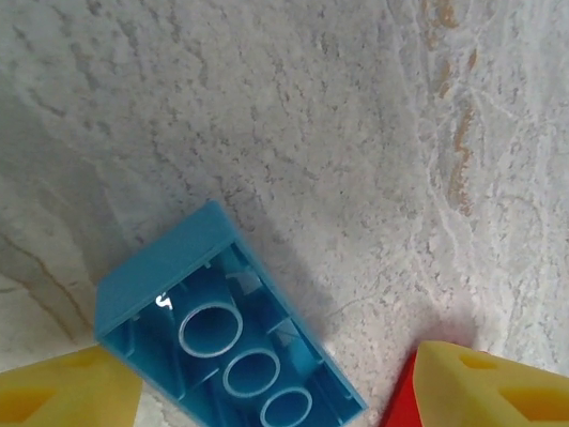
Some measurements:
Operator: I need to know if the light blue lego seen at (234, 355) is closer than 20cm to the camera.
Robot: Yep.
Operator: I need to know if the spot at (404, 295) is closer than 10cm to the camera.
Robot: Nope.
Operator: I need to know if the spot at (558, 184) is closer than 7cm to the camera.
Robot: Nope.
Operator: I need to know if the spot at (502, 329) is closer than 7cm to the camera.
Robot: Nope.
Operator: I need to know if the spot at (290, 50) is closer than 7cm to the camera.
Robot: Nope.
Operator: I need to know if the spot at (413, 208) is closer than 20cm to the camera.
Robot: Yep.
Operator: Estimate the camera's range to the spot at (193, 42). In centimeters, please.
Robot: Around 8.4cm.
